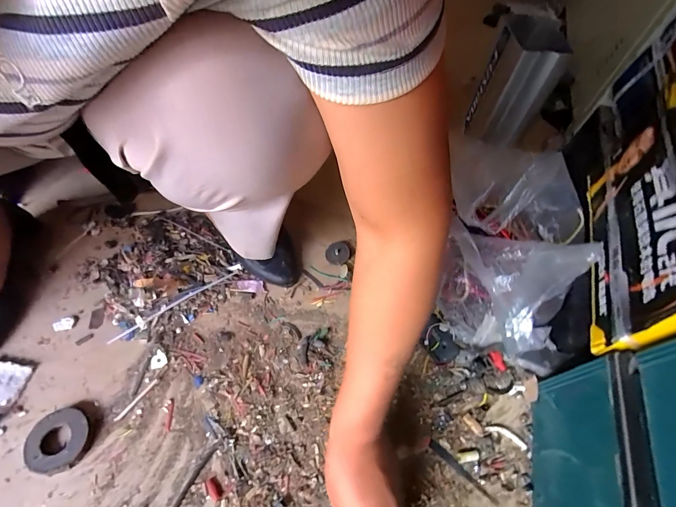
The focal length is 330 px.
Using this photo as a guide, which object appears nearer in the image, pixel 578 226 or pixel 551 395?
pixel 551 395

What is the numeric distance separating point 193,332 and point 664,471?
0.506m

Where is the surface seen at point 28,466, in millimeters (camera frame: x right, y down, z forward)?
(-344, 237, 372)

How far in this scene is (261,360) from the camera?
1.498 feet

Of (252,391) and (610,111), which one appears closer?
(252,391)

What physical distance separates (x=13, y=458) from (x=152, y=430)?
149mm

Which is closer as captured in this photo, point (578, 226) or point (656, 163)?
point (656, 163)

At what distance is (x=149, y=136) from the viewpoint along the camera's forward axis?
185mm

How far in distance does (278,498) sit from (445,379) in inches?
9.87

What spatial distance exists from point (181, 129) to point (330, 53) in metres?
0.086

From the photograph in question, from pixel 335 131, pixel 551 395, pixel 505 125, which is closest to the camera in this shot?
pixel 335 131

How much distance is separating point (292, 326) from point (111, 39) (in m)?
0.406

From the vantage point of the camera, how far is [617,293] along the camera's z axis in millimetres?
357

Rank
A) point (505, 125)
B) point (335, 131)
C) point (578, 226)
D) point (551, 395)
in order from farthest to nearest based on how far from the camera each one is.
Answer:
point (505, 125)
point (578, 226)
point (551, 395)
point (335, 131)

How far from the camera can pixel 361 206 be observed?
0.789 ft

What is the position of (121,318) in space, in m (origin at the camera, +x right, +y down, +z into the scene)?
(-0.307, 0.091, 0.474)

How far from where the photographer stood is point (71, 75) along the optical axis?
0.455 ft

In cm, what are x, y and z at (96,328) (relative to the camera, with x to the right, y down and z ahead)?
(-34.1, 10.5, 47.1)

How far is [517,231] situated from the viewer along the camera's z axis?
0.491 m

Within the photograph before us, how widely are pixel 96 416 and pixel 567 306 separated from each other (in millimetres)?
642

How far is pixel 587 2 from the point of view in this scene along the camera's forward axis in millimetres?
795

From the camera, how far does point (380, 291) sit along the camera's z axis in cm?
26.5

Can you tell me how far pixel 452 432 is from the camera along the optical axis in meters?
0.422
